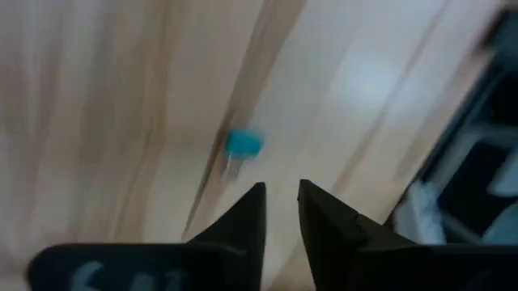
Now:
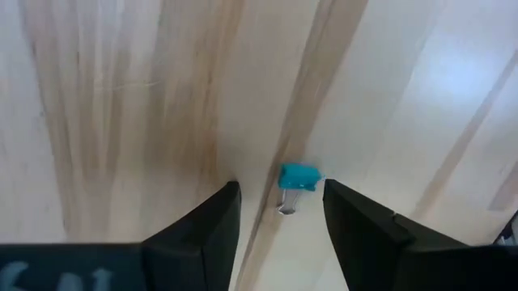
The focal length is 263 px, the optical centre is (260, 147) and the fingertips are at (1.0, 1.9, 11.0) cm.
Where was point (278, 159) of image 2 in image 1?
[225, 126]
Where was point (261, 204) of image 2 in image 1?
[207, 167]
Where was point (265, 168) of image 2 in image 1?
[214, 134]
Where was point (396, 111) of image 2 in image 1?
[324, 101]
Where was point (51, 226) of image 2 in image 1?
out of view
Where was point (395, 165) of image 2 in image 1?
[322, 143]
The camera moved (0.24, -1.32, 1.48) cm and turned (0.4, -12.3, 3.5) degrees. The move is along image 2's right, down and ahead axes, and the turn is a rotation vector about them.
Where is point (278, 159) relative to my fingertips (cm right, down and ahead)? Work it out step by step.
Match in image 1: (225, 126)
Lens distortion: small
Corrected for the turn = (225, 126) rotated by (-0.4, 12.3, -3.5) degrees = (281, 128)
Shift in y = 128 − 159 = -31 px
Pixels from centre = 128 − 147 = -19 px
Depth = (focal length × move down − pixels from centre × move ahead) ÷ shift = (263 × (-1.32) − (-19) × 1.48) ÷ (-31) = (-347.16 − (-28.12)) ÷ (-31) = -319.04 ÷ (-31) = 10.3 cm
Right of the camera = (x − centre x) × depth ÷ focal length = (278 − 260) × 10.3 ÷ 263 = 0.7 cm
Down from the camera = (y − centre y) × depth ÷ focal length = (159 − 147) × 10.3 ÷ 263 = 0.5 cm
From the fingertips = (right, down, depth) − fingertips = (0.7, 0.5, 10.3) − (1.0, 1.9, 11.0) = (-0.3, -1.4, -0.7) cm
If I closed now, would that point be between the fingertips? maybe
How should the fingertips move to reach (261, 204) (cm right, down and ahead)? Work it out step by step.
Match in image 1: (207, 167)
Lens distortion: small
Corrected for the turn = (207, 167) rotated by (-0.4, 12.3, -3.5) degrees = (265, 170)
Shift in y = 170 − 204 = -34 px
Pixels from centre = 170 − 147 = 23 px
Depth = (focal length × move down − pixels from centre × move ahead) ÷ shift = (263 × (-1.32) − 23 × 1.48) ÷ (-34) = (-347.16 − 34.04) ÷ (-34) = -381.2 ÷ (-34) = 11.2 cm
Right of the camera = (x − centre x) × depth ÷ focal length = (261 − 260) × 11.2 ÷ 263 = 0.0 cm
Down from the camera = (y − centre y) × depth ÷ focal length = (204 − 147) × 11.2 ÷ 263 = 2.4 cm
From the fingertips = (right, down, depth) − fingertips = (0.0, 2.4, 11.2) − (1.0, 1.9, 11.0) = (-1.0, 0.5, 0.2) cm
If I closed now, would that point be between the fingertips? yes
